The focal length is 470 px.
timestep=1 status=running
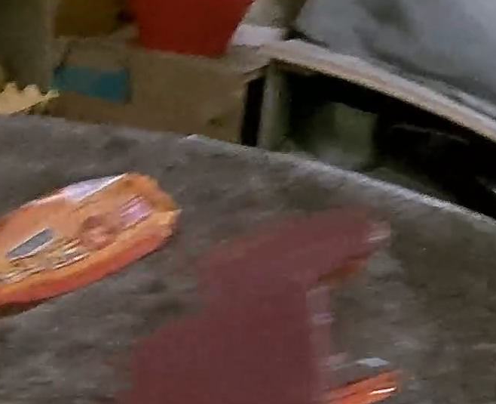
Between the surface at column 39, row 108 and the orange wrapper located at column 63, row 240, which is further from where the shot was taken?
The surface at column 39, row 108 sits farther back.
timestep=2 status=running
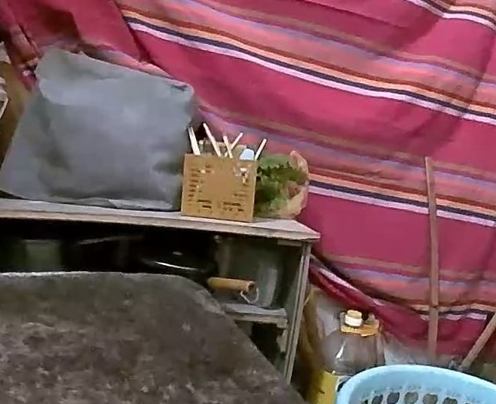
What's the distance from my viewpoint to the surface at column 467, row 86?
I'd estimate 1440 mm.
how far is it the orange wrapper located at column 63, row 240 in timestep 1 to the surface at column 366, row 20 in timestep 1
That's roughly 788 mm.
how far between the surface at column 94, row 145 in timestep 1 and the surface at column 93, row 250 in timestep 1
143 mm
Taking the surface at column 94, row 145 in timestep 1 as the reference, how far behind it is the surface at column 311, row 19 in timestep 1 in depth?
541 mm, approximately.
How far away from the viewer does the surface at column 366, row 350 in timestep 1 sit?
Depth: 235 mm.
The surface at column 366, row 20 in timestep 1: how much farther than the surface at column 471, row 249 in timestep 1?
484 mm behind.
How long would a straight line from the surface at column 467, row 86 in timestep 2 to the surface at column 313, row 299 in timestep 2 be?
Just about 907 mm.
